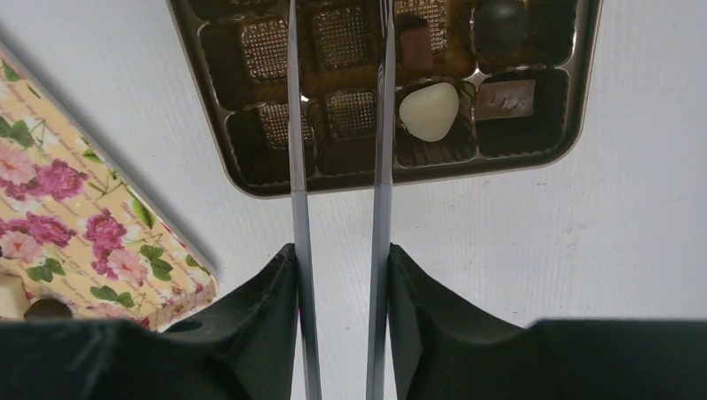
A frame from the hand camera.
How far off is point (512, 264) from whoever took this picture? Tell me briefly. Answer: Point (512, 264) sits 297 mm from the camera.
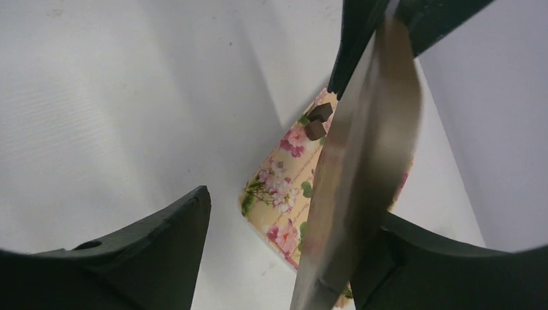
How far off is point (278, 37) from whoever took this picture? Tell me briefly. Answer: Point (278, 37) sits 388 mm from the camera.
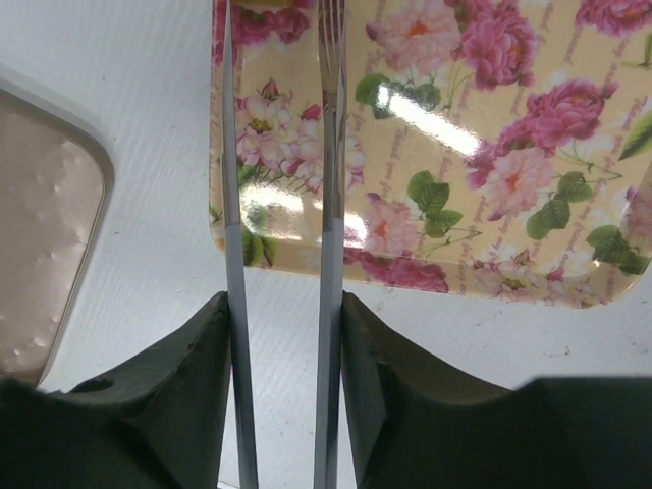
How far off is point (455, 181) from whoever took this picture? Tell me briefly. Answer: Point (455, 181) sits 217 mm from the camera.
